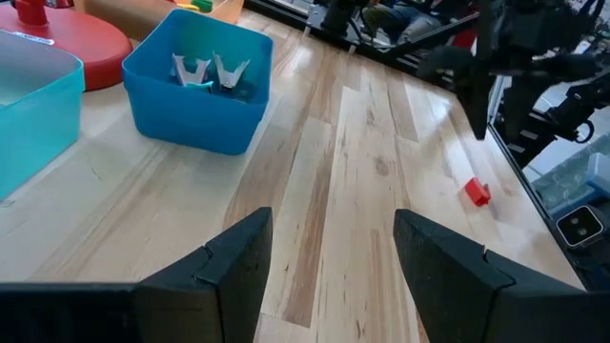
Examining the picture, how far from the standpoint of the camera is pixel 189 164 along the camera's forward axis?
291mm

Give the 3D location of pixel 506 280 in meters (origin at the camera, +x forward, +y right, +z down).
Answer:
(0.060, 0.039, 0.021)

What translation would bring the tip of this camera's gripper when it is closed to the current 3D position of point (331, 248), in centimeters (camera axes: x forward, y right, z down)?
(16.5, 1.1, 4.6)

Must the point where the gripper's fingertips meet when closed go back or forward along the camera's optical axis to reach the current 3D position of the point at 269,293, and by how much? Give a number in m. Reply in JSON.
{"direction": "forward", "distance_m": 0.115}

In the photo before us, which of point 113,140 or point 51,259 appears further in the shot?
point 113,140

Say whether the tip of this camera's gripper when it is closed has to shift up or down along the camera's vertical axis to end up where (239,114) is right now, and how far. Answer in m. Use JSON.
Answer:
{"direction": "up", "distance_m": 0.073}

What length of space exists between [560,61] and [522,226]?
0.205 meters

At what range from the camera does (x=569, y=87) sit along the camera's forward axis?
76.1 cm

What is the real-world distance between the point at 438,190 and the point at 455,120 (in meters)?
0.272

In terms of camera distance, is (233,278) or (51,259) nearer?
(233,278)

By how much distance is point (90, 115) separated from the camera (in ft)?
0.958

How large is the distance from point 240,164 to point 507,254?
1.035ft

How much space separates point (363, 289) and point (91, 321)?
244 mm

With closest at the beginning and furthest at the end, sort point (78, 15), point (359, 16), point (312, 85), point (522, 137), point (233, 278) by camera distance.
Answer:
point (233, 278) → point (78, 15) → point (312, 85) → point (359, 16) → point (522, 137)

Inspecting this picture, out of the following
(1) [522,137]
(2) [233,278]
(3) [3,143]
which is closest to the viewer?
(2) [233,278]

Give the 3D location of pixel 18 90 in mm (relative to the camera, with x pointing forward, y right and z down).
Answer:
(264, -249, -73)

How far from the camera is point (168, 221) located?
240 mm

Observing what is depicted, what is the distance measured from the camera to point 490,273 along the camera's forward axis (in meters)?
0.062

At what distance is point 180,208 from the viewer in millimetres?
253

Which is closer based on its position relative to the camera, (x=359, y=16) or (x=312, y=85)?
(x=312, y=85)

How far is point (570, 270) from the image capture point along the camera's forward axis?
36.8 centimetres

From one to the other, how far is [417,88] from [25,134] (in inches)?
26.03

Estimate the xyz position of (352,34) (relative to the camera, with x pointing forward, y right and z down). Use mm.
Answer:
(702, 103, -319)

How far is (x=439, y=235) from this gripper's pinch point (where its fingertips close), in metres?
0.038

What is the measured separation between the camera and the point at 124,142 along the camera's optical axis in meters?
0.283

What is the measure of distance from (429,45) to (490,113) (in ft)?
0.667

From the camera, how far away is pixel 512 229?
0.392 meters
